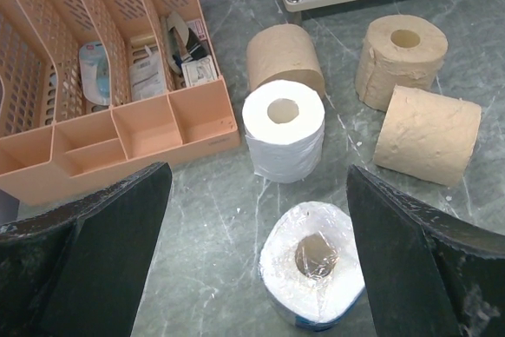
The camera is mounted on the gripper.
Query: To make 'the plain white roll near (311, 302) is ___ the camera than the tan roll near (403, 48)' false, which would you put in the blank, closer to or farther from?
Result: farther from
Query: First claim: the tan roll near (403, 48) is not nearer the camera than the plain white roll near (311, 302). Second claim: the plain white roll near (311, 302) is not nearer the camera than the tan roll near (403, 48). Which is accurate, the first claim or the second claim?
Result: the first claim
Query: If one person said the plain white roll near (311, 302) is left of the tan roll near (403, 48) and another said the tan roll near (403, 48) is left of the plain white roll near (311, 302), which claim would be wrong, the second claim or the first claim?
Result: the second claim
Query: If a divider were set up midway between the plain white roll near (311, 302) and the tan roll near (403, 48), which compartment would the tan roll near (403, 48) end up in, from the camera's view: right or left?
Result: right
